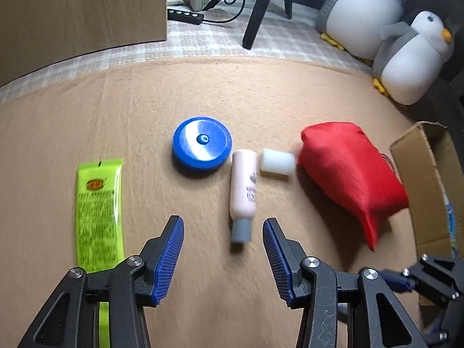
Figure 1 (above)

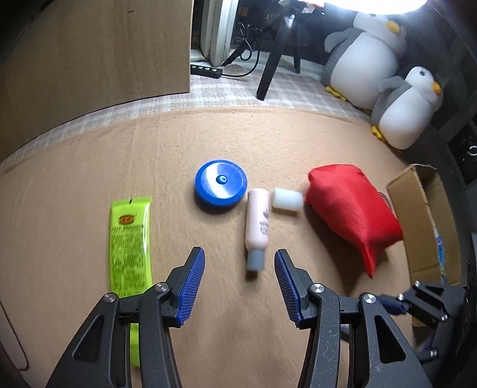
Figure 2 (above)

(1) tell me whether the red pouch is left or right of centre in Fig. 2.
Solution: Right.
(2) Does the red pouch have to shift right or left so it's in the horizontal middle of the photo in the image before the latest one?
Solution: Left.
